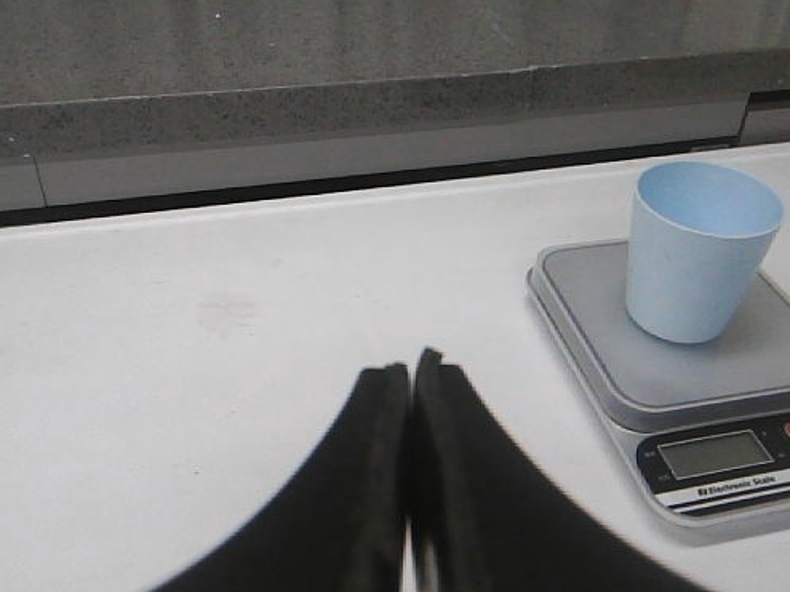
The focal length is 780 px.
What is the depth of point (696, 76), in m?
0.654
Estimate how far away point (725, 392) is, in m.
0.415
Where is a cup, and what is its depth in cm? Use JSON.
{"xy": [702, 253], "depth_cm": 39.4}
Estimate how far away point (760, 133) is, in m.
0.726
